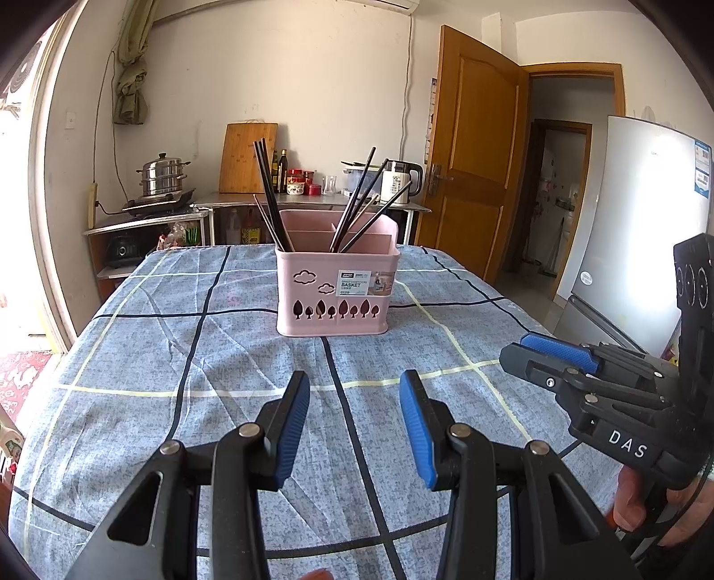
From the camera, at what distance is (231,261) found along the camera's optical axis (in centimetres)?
52.3

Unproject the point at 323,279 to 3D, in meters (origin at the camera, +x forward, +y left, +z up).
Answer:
(0.312, 0.033, 0.031)

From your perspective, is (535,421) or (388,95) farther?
(388,95)

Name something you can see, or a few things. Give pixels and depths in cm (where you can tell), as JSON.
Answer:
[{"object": "kettle", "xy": [401, 180]}, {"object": "kitchen counter", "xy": [308, 200], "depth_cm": 126.8}, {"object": "steamer pot", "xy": [163, 176], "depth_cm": 100.3}, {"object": "wooden door", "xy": [477, 151], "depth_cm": 135.5}, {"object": "pink utensil basket", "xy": [335, 285], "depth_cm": 31.8}, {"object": "fridge", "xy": [643, 222]}]

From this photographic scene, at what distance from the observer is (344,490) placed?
6.76 inches

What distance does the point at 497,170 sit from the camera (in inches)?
57.17

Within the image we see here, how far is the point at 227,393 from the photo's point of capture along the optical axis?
0.780 feet

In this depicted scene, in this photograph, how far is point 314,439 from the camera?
0.210 m

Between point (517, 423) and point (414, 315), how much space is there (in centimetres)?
22.1

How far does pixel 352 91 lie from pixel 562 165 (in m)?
2.967

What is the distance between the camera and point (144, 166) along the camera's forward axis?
0.938 m

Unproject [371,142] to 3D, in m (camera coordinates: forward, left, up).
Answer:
(1.517, -0.117, 1.042)

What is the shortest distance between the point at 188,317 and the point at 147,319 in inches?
2.69

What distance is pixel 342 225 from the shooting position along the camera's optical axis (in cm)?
31.2

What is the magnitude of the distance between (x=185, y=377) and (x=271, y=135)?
1521mm

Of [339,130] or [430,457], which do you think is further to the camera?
[339,130]

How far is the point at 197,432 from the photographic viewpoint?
0.630 ft

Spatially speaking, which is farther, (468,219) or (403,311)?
(468,219)
